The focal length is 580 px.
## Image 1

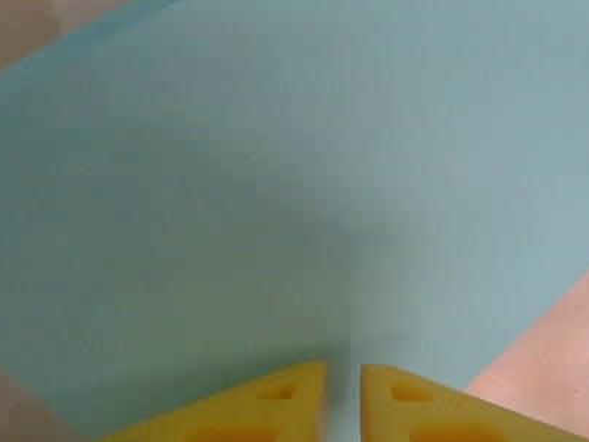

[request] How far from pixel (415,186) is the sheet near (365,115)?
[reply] 0.018 metres.
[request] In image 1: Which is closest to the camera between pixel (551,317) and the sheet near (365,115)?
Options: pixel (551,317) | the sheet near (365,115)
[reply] the sheet near (365,115)
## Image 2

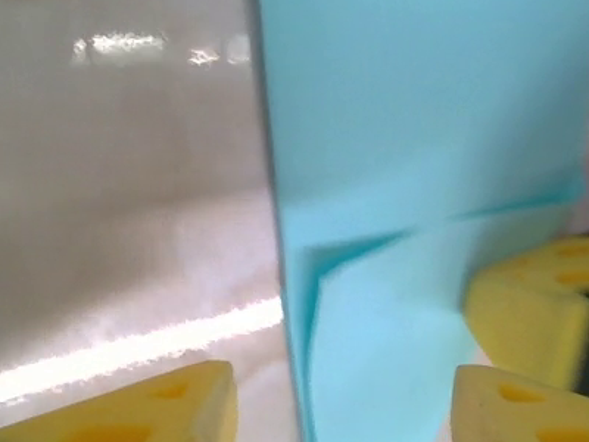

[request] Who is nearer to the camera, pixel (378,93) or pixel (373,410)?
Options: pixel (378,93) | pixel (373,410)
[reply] pixel (378,93)
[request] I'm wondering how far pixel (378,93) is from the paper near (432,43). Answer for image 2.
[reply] 0.018 metres.
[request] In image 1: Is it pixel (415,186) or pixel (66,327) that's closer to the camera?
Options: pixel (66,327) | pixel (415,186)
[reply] pixel (66,327)
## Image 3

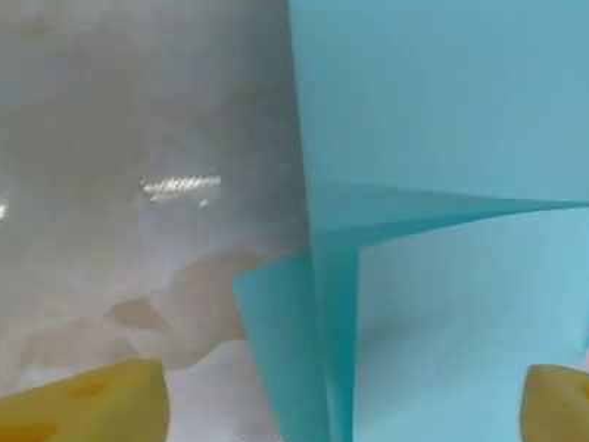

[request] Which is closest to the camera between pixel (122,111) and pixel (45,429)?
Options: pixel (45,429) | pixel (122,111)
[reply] pixel (45,429)
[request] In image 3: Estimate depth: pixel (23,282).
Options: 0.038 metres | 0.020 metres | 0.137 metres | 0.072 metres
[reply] 0.137 metres
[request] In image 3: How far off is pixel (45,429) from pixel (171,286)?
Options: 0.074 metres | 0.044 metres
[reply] 0.074 metres
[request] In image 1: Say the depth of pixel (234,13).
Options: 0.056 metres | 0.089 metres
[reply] 0.089 metres
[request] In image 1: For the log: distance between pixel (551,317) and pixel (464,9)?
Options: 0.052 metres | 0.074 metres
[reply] 0.074 metres
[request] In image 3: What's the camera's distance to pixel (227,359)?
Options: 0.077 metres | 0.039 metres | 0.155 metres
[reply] 0.155 metres
